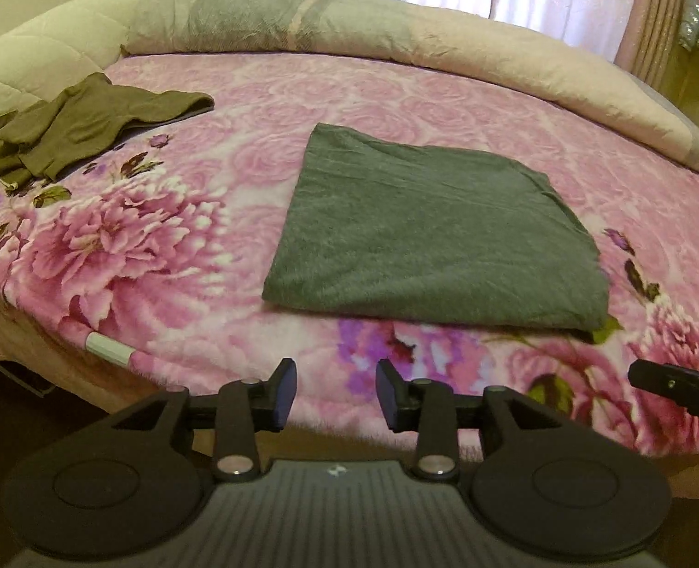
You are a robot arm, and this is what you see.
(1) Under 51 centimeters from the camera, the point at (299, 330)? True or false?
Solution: true
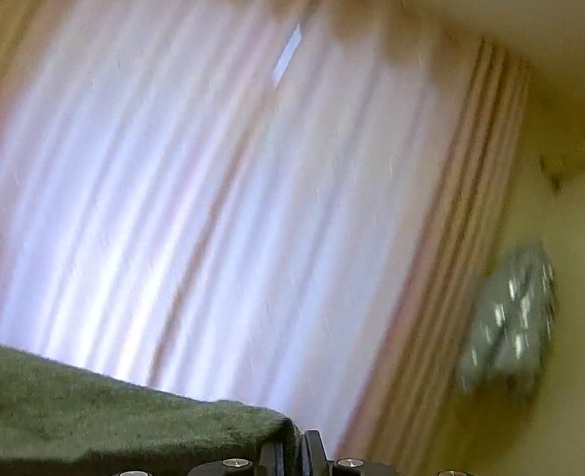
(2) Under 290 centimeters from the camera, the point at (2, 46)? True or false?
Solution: true
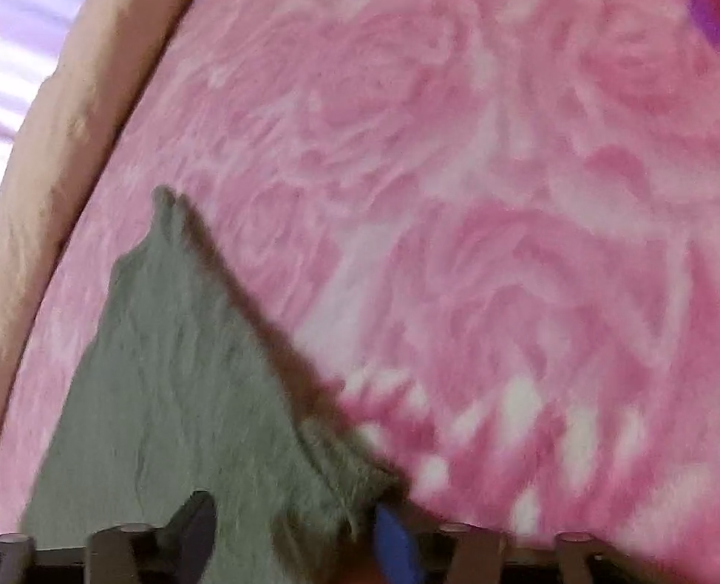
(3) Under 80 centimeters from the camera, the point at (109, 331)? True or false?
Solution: true
